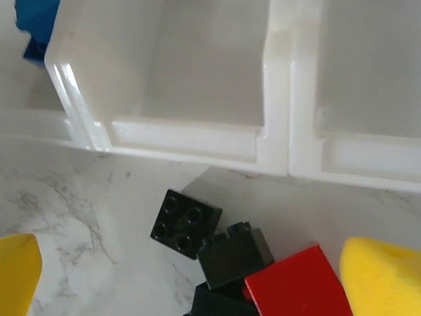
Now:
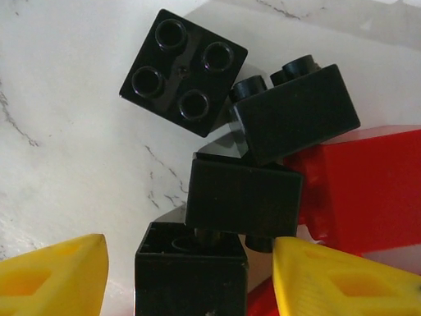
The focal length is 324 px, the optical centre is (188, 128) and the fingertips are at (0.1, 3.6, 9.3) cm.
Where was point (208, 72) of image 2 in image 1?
[189, 224]
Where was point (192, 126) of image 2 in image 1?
[186, 254]
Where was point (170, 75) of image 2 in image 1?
[174, 225]
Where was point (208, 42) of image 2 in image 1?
[189, 207]
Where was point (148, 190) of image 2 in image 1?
[174, 292]
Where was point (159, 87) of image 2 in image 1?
[166, 233]
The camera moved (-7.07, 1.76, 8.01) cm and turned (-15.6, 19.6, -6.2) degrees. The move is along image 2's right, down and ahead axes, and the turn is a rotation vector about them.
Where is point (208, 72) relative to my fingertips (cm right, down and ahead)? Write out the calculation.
Match in image 1: (189, 224)
Lens distortion: small
With the camera's turn undone = (189, 224) rotated by (15.6, -19.6, 6.2) degrees = (70, 129)
Parallax in x = 70 - 208 = -138 px
Pixels from centre = 70 - 188 = -118 px
Depth = (focal length * move right - pixels from centre * move ahead) / parallax = (324 * (-7.07) - (-118) * 8.01) / (-138) = (-2290.68 - (-945.18)) / (-138) = -1345.5 / (-138) = 9.8 cm
Right of the camera = (x - centre x) * depth / focal length = (208 - 188) * 9.8 / 324 = 0.6 cm
Down from the camera = (y - centre y) * depth / focal length = (72 - 128) * 9.8 / 324 = -1.7 cm
Offset = (right, down, depth) - fingertips = (0.6, -1.7, 9.8) - (0.1, 3.6, 9.3) = (0.5, -5.3, 0.5) cm
Between the fingers? no
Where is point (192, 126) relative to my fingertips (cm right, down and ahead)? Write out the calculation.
Match in image 1: (186, 254)
Lens distortion: small
With the camera's turn undone = (186, 254) rotated by (15.6, -19.6, 6.2) degrees = (65, 157)
Parallax in x = 65 - 192 = -127 px
Pixels from centre = 65 - 188 = -123 px
Depth = (focal length * move right - pixels from centre * move ahead) / parallax = (324 * (-7.07) - (-123) * 8.01) / (-127) = (-2290.68 - (-985.23)) / (-127) = -1305.45 / (-127) = 10.3 cm
Right of the camera = (x - centre x) * depth / focal length = (192 - 188) * 10.3 / 324 = 0.1 cm
Down from the camera = (y - centre y) * depth / focal length = (126 - 128) * 10.3 / 324 = -0.1 cm
Offset = (right, down, depth) - fingertips = (0.1, -0.1, 10.3) - (0.1, 3.6, 9.3) = (0.0, -3.7, 1.0) cm
Between the fingers? no
